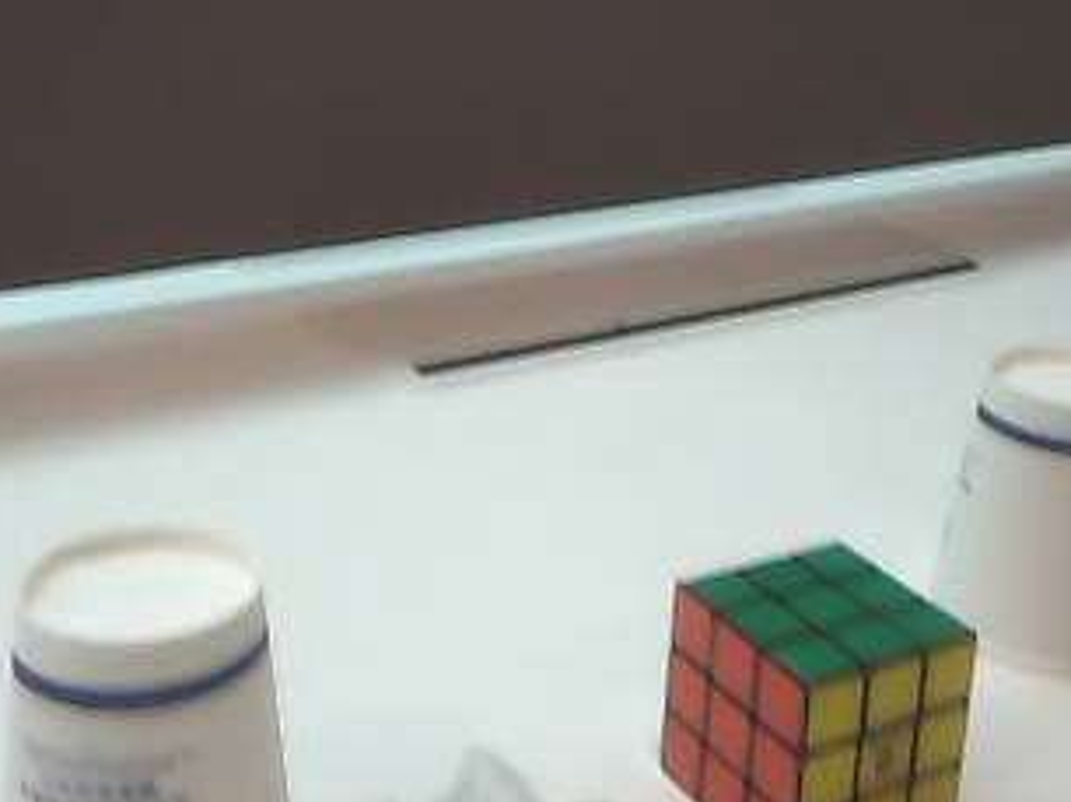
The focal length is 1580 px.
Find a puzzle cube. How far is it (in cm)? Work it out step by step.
Position in the image: (820, 681)
Edges: (665, 701), (965, 727)
Apparent size = sqrt((965 - 665)^2 + (727 - 701)^2) = 301 px
Real size: about 7.8 cm
Distance = focal length * real size / apparent size = 1580 * 7.8 / 301 = 40.9 cm
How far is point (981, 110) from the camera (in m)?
1.049
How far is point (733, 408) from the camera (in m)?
0.686
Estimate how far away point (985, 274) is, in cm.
89.1
